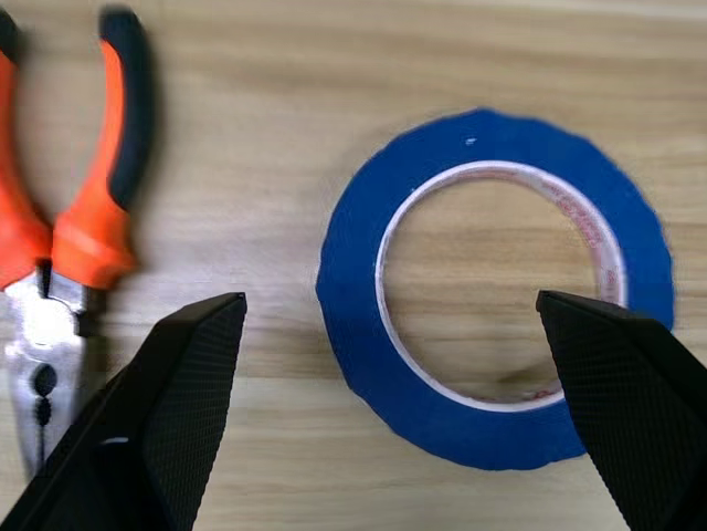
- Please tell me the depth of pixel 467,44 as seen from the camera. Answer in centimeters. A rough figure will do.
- ~17 cm
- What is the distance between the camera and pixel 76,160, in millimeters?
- ~144 mm
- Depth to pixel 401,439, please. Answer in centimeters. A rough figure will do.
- ~14 cm
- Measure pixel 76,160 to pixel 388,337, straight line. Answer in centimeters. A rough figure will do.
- ~12 cm
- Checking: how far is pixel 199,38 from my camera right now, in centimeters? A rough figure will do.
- ~16 cm
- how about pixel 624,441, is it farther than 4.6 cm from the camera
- yes
